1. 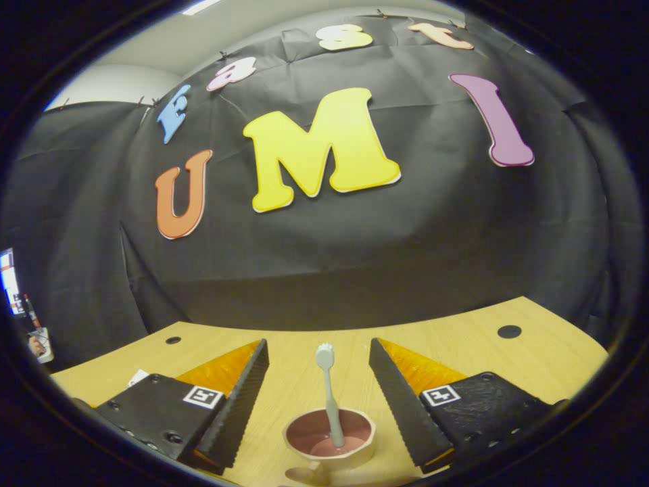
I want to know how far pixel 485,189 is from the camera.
33.9 cm
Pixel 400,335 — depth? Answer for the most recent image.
39.4 cm
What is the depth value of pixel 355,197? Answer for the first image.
43.3 cm
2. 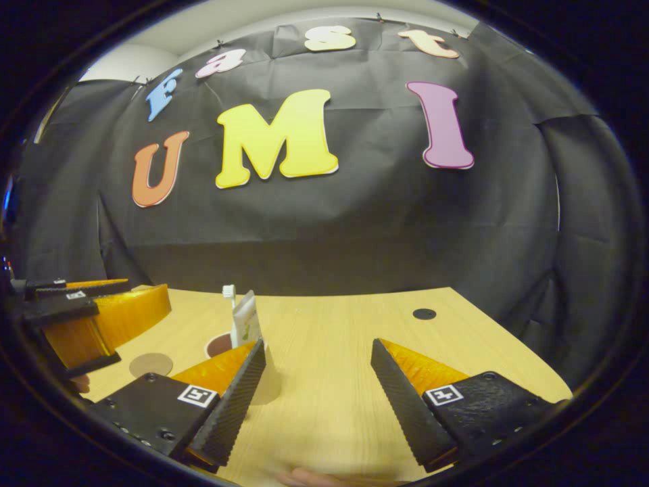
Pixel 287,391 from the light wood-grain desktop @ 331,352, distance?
10.9 cm
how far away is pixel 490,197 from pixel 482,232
10.9 cm
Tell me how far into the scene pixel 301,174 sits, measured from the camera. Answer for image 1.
46.1 cm
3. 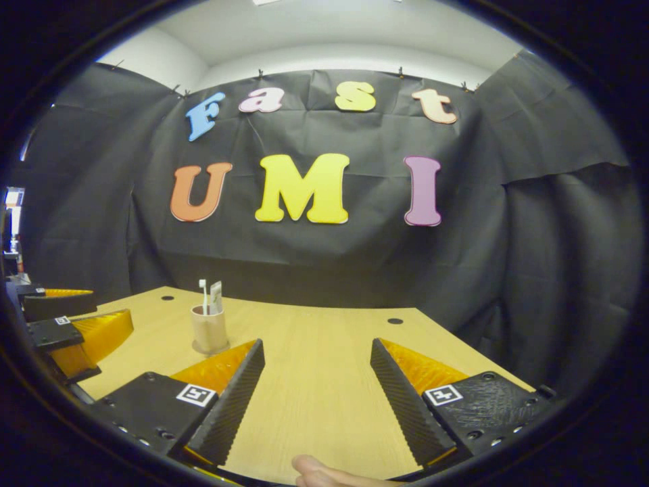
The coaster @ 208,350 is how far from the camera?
35.5 cm
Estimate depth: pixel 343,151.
76.1 cm
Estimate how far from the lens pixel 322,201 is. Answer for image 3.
76.6 cm
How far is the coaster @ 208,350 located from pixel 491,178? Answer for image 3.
114.9 cm
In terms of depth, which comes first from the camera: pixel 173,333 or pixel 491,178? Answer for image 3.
pixel 173,333
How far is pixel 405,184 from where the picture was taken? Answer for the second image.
46.9 cm
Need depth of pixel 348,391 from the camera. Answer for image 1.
24.7 cm
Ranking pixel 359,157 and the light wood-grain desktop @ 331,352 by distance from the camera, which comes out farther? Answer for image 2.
pixel 359,157
